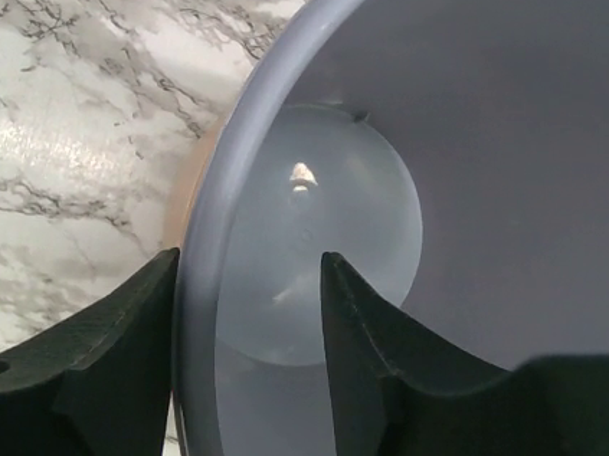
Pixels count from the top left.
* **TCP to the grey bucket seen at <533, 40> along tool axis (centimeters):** 9.3
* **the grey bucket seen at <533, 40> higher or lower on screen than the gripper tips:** higher
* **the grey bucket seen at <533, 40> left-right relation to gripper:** right
